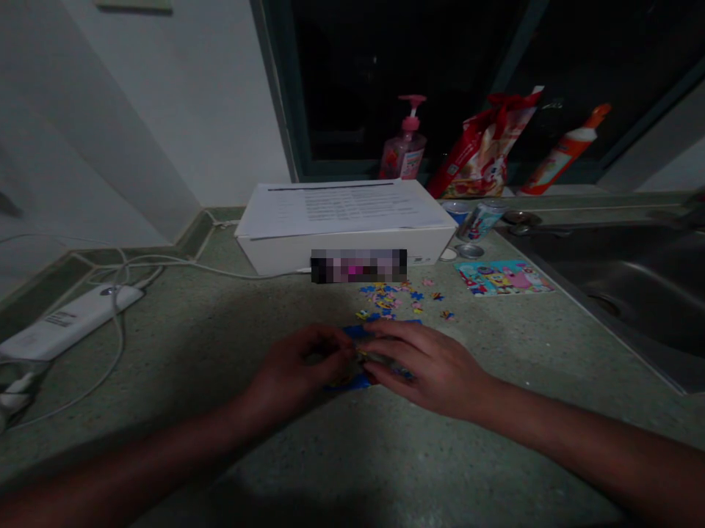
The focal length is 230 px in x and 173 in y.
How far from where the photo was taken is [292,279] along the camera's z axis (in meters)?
0.420

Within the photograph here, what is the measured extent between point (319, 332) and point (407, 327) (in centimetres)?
9.5

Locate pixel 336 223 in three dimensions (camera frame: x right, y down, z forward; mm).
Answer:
(-26, -84, 360)

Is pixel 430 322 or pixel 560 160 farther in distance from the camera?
pixel 560 160

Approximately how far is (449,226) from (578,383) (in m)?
0.316

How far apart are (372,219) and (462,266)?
0.750 feet

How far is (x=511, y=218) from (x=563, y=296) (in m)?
0.309

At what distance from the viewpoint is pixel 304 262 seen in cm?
40.4

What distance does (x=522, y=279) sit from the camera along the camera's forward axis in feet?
1.403

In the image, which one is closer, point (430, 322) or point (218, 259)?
point (430, 322)

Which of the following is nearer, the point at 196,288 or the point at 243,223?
the point at 243,223

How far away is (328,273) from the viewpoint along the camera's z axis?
1.316 feet

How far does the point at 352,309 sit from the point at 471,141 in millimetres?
521

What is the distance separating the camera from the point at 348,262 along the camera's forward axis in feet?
1.374

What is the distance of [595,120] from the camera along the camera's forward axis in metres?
0.470

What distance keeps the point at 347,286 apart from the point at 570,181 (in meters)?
0.853

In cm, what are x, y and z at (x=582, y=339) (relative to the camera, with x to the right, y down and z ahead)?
(34.1, 14.7, 33.8)

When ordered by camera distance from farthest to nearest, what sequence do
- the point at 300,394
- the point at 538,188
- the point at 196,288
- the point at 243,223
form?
the point at 538,188
the point at 196,288
the point at 243,223
the point at 300,394

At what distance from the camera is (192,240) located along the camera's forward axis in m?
0.462

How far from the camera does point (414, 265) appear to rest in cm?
44.1

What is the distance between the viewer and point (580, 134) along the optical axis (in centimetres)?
48.9

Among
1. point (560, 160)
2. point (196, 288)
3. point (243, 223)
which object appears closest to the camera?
point (243, 223)

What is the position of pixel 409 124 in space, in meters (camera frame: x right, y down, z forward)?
(0.115, -0.368, 0.453)
